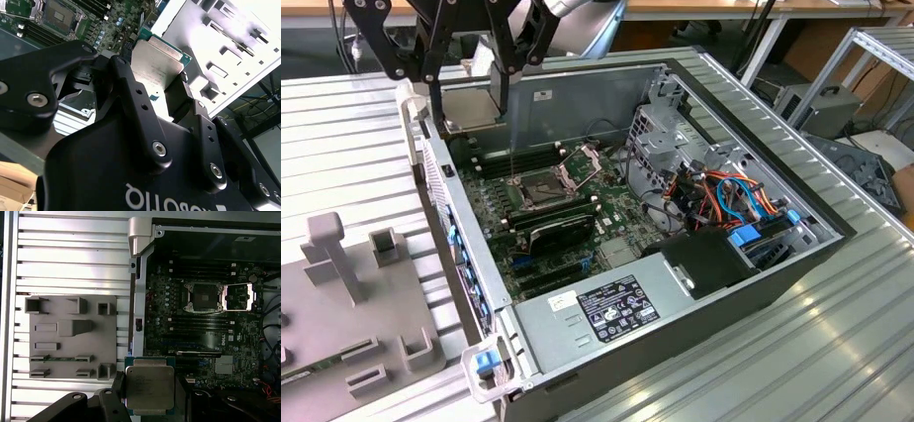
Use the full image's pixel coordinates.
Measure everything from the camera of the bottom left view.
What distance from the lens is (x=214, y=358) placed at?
1.366ft

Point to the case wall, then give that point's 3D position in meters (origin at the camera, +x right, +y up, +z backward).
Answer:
(139,299), at (0.000, 0.032, -0.269)

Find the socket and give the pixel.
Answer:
(204, 296)

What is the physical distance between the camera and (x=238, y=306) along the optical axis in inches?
16.56

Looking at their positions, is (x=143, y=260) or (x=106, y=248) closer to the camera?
(x=143, y=260)

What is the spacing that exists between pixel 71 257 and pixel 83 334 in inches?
7.79

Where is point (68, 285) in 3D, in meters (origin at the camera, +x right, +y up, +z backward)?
(-0.180, 0.087, -0.440)

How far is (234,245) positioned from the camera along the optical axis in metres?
0.34

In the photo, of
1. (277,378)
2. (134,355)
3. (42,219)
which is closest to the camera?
(134,355)

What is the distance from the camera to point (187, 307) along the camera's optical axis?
1.367 feet

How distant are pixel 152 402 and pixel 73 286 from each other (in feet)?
1.22

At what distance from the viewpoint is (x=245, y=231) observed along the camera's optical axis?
0.27m

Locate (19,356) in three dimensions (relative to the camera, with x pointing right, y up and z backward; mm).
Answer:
(-311, -94, -443)

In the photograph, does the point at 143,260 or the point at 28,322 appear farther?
the point at 28,322

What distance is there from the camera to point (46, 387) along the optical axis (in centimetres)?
44.1

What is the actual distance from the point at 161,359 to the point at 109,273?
0.33 m

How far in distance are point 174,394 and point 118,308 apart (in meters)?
0.31

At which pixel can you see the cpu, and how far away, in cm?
[149, 389], 15.2 cm

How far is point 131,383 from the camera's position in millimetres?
151

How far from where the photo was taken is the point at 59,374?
17.07 inches
